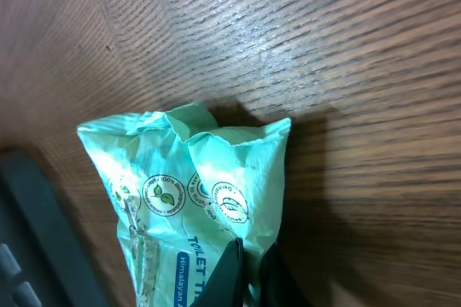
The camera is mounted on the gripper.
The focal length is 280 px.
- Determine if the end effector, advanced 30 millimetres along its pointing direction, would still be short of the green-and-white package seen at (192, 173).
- No
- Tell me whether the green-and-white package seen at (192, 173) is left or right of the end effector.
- Going by the photo, left.
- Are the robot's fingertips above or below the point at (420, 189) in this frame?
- In the frame, the robot's fingertips are below the point at (420, 189).
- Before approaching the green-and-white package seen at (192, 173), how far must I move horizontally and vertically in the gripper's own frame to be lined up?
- Shift 21 millimetres to the left and 25 millimetres up.
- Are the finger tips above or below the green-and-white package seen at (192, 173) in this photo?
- In the photo, the finger tips are below the green-and-white package seen at (192, 173).
